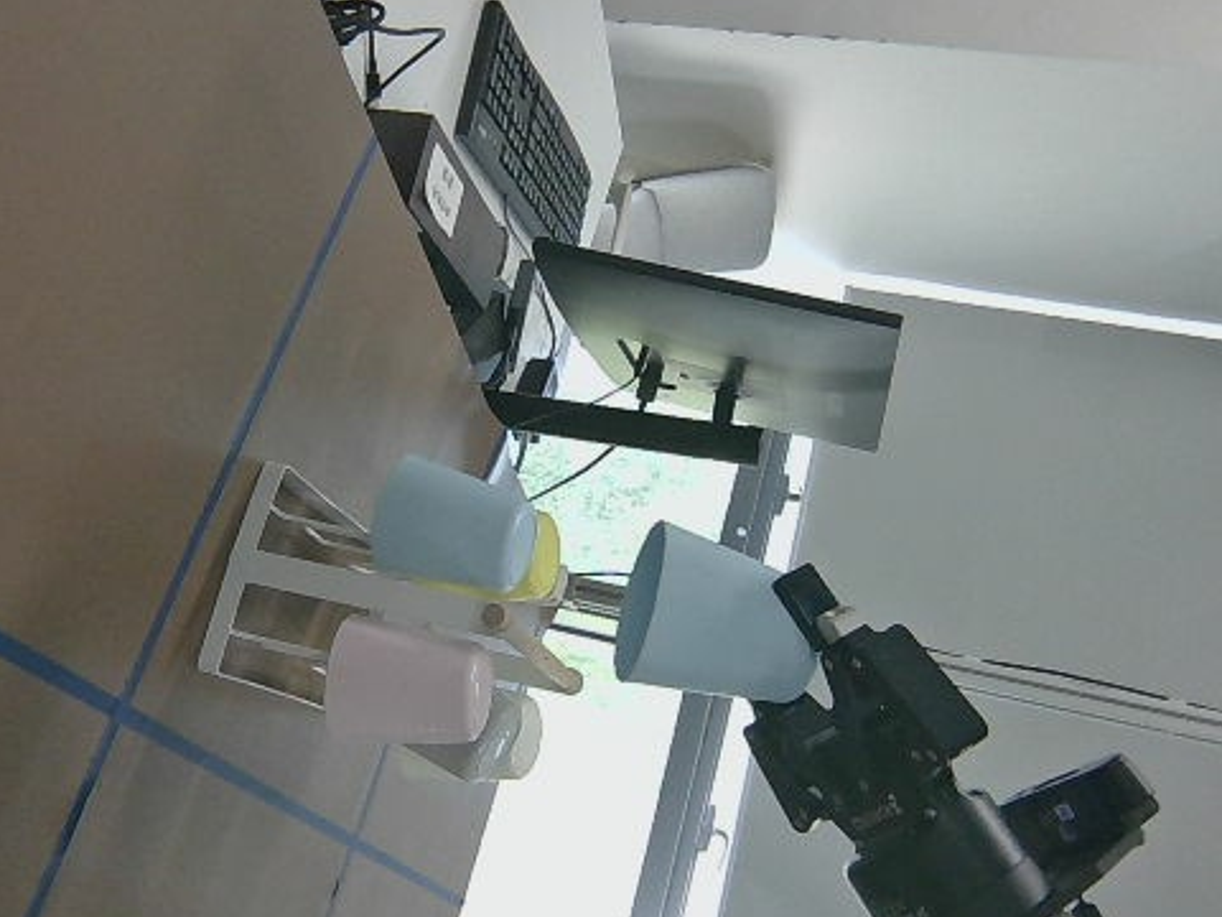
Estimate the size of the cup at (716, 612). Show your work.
Physical size ≈ 8.6 cm
Endpoints: (625, 598), (791, 625)
Size in pixels = √((791 - 625)² + (625 - 598)²) = 168 px
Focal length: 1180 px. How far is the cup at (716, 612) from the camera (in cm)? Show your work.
Depth = focal length × physical size / size in pixels = 1180 × 8.6 / 168 = 60.4 cm
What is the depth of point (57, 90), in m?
0.496
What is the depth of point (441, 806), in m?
1.179
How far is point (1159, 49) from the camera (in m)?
2.028
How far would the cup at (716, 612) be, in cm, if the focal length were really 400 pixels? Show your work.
Depth = focal length × physical size / size in pixels = 400 × 8.6 / 168 = 20.5 cm
